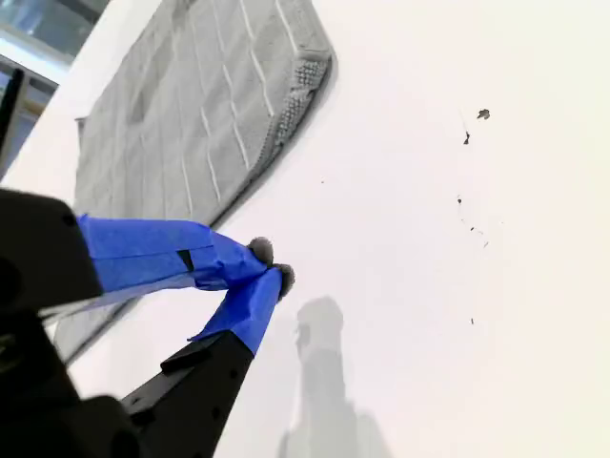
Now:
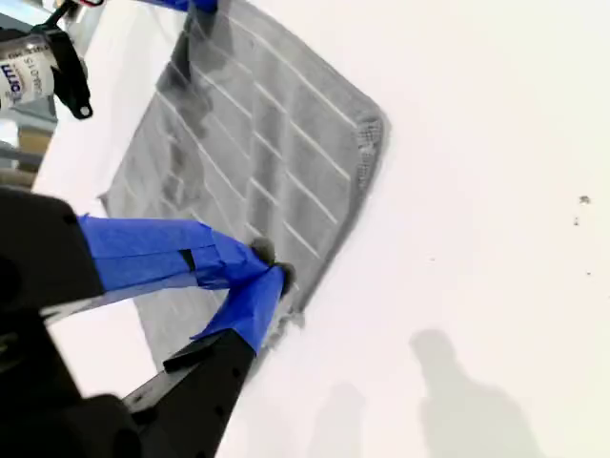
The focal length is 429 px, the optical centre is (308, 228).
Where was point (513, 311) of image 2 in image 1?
[385, 250]
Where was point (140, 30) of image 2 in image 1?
out of view
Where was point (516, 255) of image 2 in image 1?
[405, 185]
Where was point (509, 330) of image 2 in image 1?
[375, 271]
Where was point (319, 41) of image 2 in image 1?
out of view
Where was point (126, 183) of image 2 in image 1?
[102, 107]
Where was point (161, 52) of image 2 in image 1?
out of view
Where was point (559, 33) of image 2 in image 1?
out of view
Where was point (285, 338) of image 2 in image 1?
hidden
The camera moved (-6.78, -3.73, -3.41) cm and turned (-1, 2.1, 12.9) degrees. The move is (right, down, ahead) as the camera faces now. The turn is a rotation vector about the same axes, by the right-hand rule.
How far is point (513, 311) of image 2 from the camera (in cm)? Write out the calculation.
Match in image 1: (385, 250)
Lens distortion: small
Without the rotation = (385, 250) rotated by (1, -2.1, -12.9) degrees = (371, 227)
Parallax in x = 371 - 513 = -142 px
Pixels from centre = 371 - 308 = 63 px
Depth = (focal length * move right - pixels from centre * move ahead) / parallax = (429 * (-6.78) - 63 * (-3.41)) / (-142) = (-2908.62 - (-214.83)) / (-142) = -2693.79 / (-142) = 19.0 cm
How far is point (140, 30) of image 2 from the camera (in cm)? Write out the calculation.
Match in image 1: out of view, so can't triangulate
Estimated depth: about 60.5 cm
